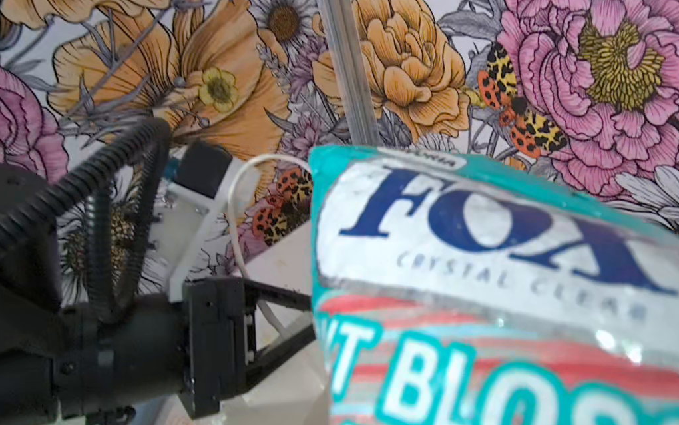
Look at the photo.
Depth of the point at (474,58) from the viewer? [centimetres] 59 centimetres
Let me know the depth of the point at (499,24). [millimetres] 526 millimetres
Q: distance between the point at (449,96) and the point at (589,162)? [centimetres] 24 centimetres
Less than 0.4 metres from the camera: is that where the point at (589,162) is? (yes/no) no
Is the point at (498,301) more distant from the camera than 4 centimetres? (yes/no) yes
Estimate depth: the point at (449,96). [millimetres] 669 millimetres
